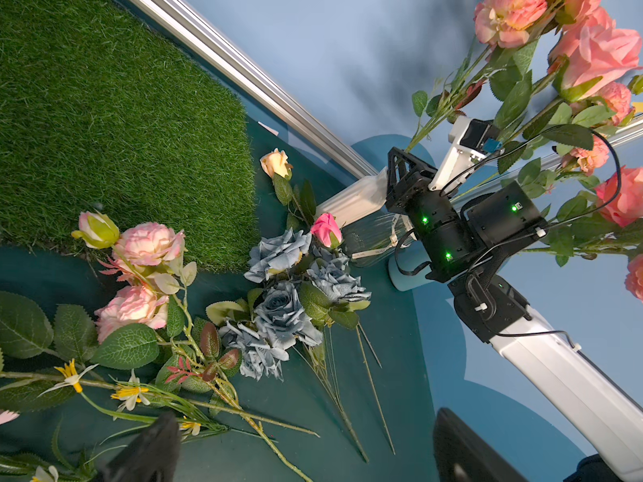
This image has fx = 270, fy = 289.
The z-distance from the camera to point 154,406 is 24.6 cm.
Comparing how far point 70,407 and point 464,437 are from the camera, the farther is point 70,407.
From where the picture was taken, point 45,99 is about 25.6 cm away.
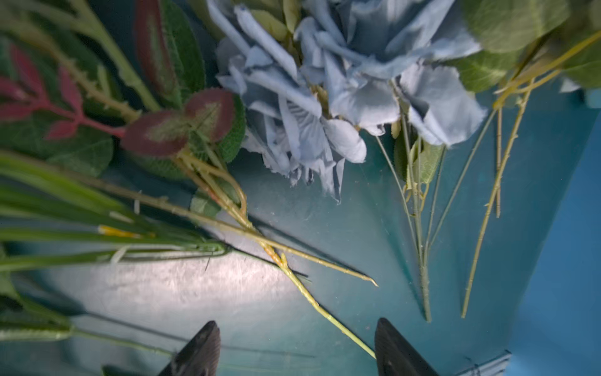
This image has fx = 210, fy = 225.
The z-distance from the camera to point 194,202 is 12.8 cm.
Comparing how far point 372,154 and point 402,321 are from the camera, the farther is point 402,321.
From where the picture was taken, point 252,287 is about 16.2 cm away.
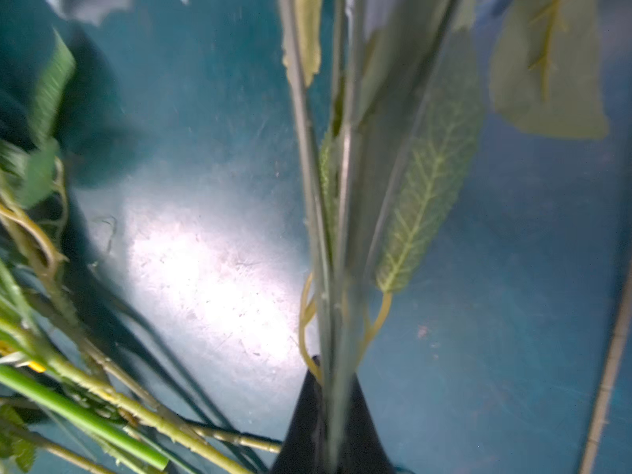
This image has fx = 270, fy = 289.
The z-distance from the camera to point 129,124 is 13.6 cm.
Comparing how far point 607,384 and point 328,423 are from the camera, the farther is point 607,384.
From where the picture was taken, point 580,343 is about 17.2 cm away.
